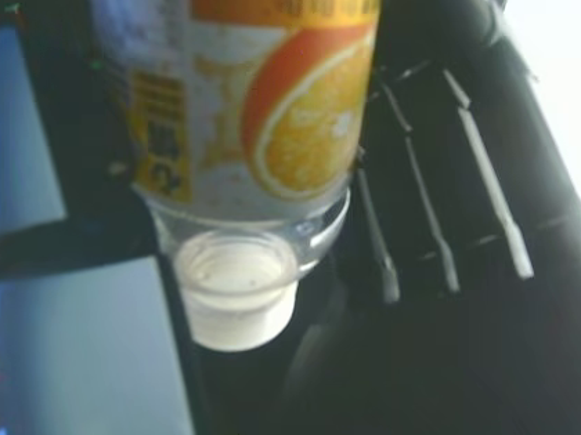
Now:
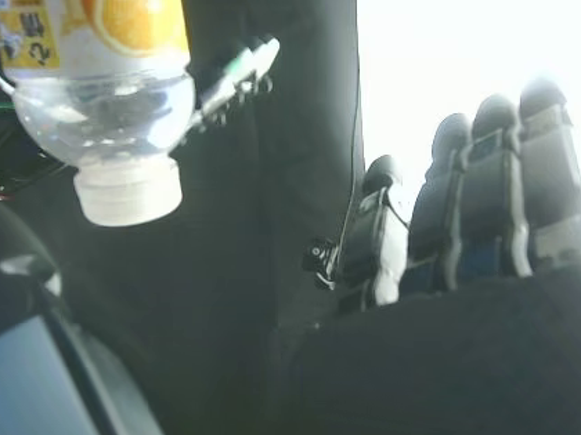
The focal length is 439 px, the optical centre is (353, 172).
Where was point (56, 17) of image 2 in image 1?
[198, 142]
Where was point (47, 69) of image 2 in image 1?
[174, 201]
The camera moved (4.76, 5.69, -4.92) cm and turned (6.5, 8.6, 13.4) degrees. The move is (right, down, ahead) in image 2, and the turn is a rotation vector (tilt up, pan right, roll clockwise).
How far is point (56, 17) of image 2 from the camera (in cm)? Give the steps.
Same point in image 1: (198, 142)
Lens distortion: too large to triangulate
Estimated depth ≈ 12.4 cm
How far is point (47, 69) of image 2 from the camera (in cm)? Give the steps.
Same point in image 1: (174, 201)
Lens distortion: too large to triangulate
Estimated depth ≈ 13.0 cm
